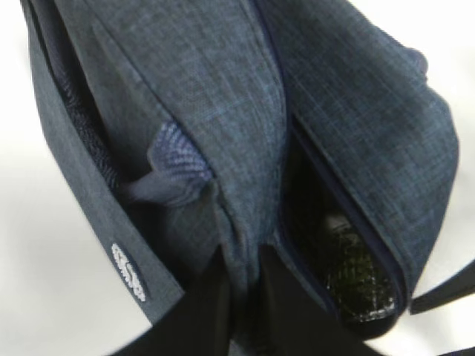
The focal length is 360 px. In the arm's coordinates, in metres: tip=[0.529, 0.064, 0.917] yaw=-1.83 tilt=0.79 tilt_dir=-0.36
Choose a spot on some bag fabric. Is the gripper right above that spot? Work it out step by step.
Bag fabric: at (223, 125)
Going straight down, the gripper lands at: (219, 302)
Error right in the picture ≈ -0.010 m
Error up in the picture ≈ 0.036 m
Picture right, in the arm's axes = (cos(yaw), sin(yaw)) = (cos(-1.83), sin(-1.83)) = (-0.256, -0.967)
Picture up, in the arm's axes = (-sin(yaw), cos(yaw)) = (0.967, -0.256)
Move = error right × picture right + error up × picture up = -0.010 × (-0.256, -0.967) + 0.036 × (0.967, -0.256) = (0.037, 0.000) m
New position = tip + move = (0.529, 0.064) + (0.037, 0.000) = (0.566, 0.064) m
Length of the move = √(0.037² + 0.000²) = 0.037 m
Lined up (within 0.02 m)? 0.037 ≥ 0.02, so no
